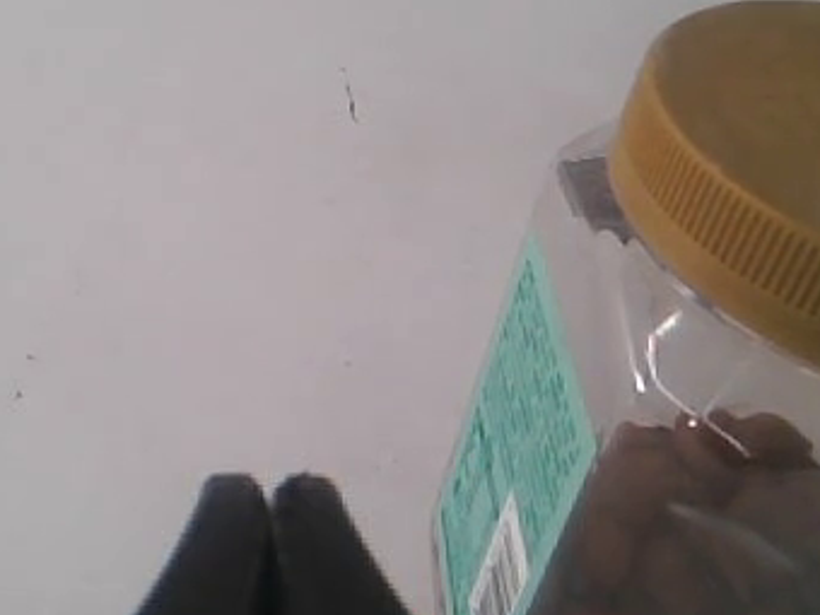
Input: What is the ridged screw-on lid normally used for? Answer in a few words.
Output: Closing the container
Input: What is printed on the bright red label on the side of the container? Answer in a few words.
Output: The label is green, with text and a barcode.
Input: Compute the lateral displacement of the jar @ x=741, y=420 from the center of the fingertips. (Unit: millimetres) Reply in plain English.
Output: The side-to-side move that centers the gripper on the jar @ x=741, y=420 is 71 millimeters right.
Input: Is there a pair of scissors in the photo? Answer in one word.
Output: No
